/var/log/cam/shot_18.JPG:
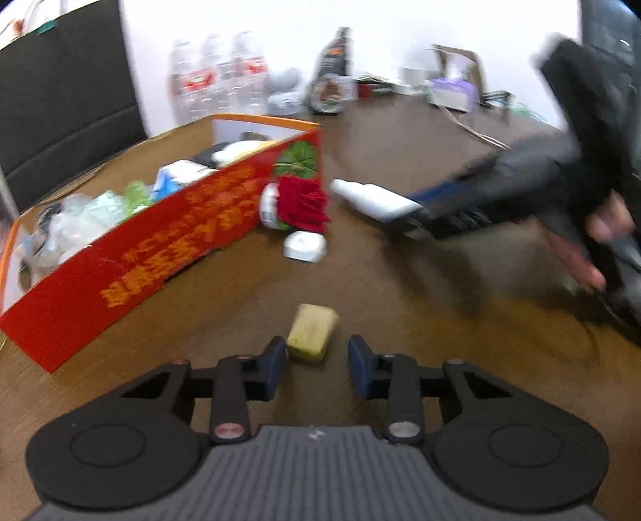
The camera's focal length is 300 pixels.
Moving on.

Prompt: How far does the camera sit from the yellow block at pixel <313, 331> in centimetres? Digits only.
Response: 16.3

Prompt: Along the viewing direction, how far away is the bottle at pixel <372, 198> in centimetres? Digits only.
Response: 24.5

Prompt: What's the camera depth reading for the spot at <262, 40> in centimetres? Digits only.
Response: 51.1

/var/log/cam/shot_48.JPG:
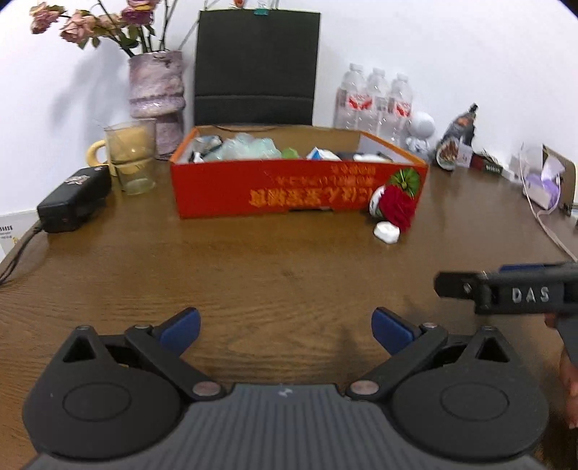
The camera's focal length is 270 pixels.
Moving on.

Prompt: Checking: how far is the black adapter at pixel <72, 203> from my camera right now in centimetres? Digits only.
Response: 25.8

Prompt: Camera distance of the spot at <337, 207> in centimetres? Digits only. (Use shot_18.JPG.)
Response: 28.2

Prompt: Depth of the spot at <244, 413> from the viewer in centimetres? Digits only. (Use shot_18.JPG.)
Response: 6.7

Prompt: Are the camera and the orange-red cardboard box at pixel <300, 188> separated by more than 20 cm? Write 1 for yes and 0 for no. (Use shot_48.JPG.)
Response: 1

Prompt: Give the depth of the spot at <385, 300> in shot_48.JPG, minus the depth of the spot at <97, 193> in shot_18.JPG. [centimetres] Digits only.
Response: -9.0

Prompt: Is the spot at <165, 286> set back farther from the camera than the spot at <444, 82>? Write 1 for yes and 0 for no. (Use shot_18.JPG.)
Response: 0

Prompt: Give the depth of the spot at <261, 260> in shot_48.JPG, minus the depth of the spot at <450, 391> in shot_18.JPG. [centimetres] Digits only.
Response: 17.0

